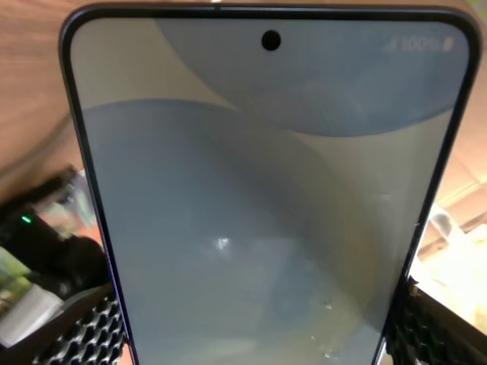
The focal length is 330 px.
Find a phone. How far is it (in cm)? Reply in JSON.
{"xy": [268, 116], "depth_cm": 6.5}
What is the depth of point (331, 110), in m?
0.064
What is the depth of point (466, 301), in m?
1.042
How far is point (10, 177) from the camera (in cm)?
41.6
